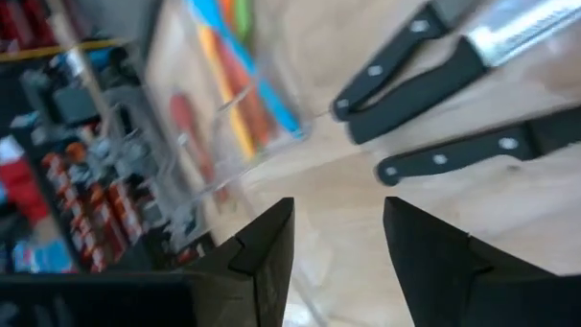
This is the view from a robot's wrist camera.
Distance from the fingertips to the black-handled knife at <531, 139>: 111 millimeters.
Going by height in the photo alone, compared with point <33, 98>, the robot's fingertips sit lower.
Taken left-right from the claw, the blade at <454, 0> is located 66 millimeters right.
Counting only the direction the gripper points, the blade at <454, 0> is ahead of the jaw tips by 82 millimeters.
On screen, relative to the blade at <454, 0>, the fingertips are lower.
